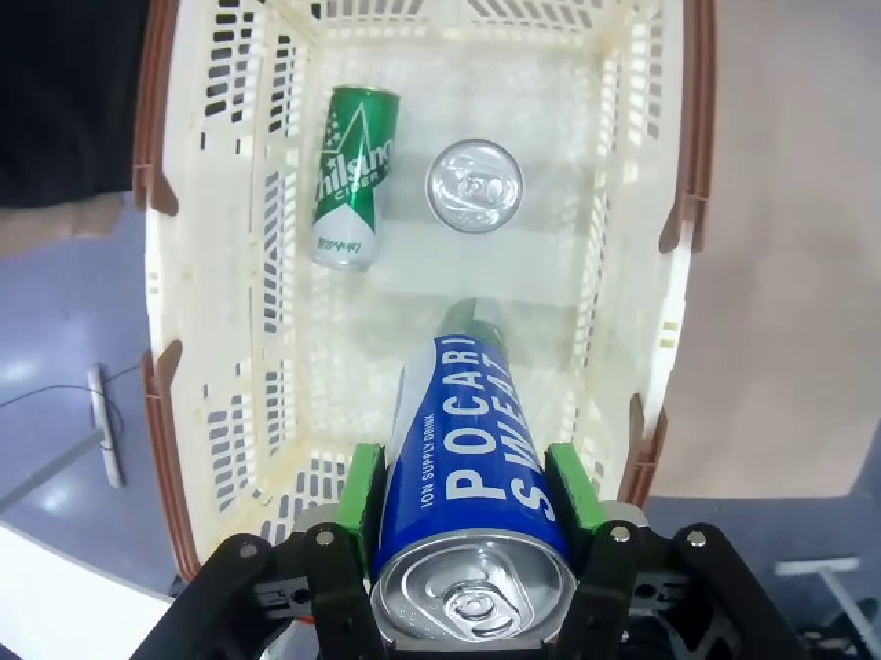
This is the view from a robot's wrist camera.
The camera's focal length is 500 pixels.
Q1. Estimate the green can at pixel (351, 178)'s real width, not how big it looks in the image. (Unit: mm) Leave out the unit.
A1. 44

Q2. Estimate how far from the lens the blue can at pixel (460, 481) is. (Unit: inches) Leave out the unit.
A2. 4.6

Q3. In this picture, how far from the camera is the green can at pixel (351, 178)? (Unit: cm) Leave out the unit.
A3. 33.5

